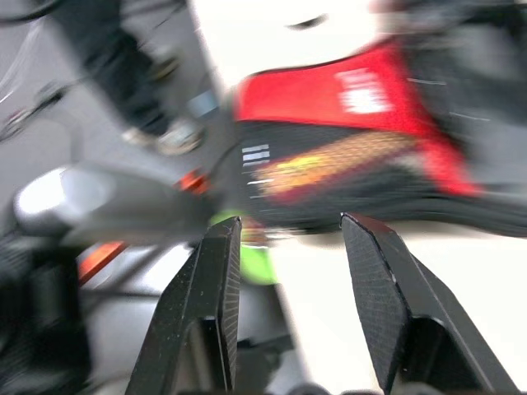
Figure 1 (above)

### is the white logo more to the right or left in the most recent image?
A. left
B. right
B

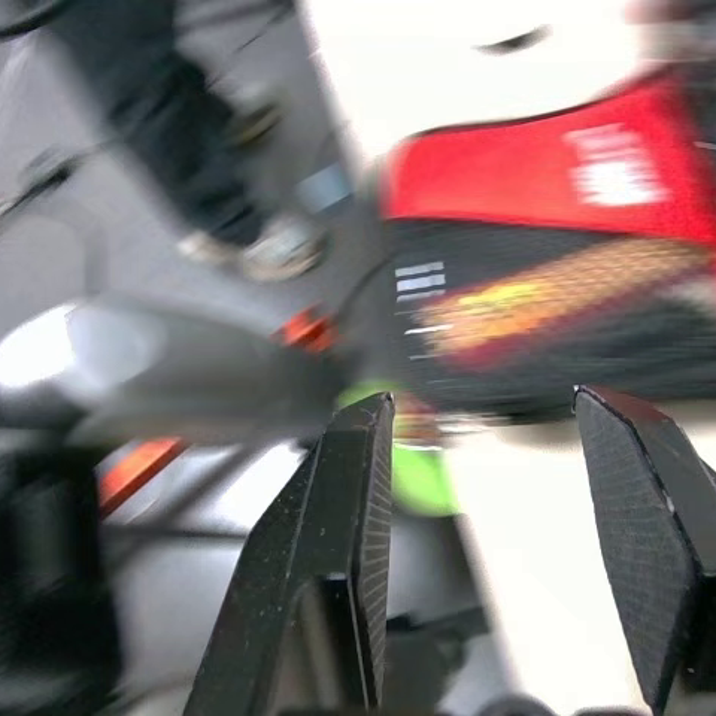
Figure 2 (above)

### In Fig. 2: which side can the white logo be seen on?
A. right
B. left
A

